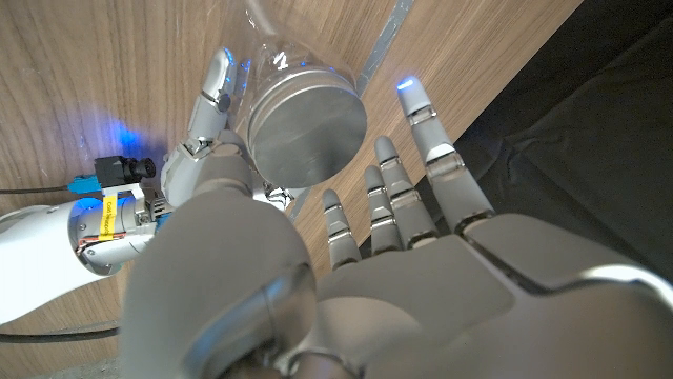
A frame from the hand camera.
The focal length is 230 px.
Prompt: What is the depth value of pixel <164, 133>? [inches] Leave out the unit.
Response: 9.3

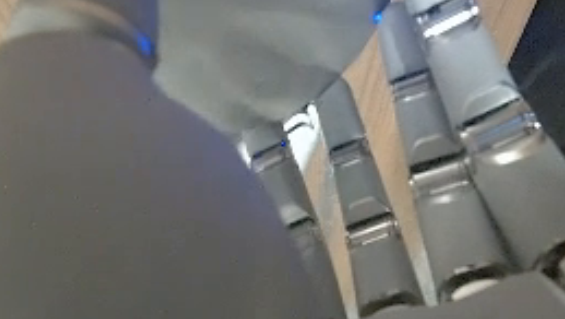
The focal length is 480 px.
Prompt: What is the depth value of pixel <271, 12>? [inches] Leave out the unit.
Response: 5.2

